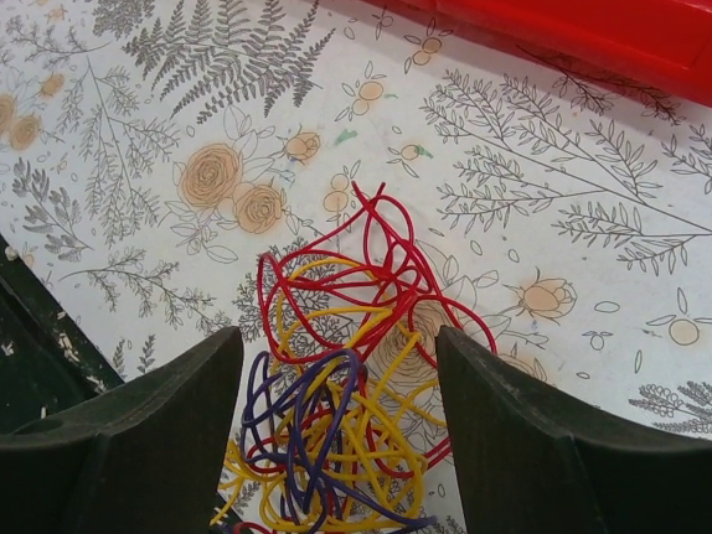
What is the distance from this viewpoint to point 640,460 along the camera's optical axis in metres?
0.048

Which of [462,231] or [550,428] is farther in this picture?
[462,231]

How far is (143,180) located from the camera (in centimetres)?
28.4

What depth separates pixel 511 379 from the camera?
0.323 feet

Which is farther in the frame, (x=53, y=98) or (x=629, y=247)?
(x=53, y=98)

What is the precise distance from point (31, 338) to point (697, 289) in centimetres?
34.2

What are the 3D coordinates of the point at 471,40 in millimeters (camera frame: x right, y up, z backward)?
(56, 109, -237)

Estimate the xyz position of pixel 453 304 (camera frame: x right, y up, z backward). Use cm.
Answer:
(4.0, -1.5, -20.1)

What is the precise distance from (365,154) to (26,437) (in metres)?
0.197

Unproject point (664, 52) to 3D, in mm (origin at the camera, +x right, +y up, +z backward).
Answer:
(106, 74, -170)

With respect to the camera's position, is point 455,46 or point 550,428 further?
point 455,46

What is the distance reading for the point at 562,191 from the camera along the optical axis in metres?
0.202

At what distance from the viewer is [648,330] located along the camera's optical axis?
0.178 metres

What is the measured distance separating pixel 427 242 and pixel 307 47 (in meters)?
0.137

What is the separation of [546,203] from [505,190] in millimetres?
18

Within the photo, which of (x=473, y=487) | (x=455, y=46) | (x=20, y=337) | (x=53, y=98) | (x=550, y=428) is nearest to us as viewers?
(x=550, y=428)

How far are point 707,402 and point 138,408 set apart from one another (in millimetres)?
179

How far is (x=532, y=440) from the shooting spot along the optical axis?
75 mm

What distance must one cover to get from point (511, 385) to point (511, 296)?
0.107 meters

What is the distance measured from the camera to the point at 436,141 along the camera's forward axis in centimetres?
22.8

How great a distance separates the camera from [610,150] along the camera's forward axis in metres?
0.200

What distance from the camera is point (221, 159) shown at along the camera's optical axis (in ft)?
0.881

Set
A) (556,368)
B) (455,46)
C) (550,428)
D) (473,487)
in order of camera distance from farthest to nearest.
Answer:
(455,46) > (556,368) > (473,487) > (550,428)
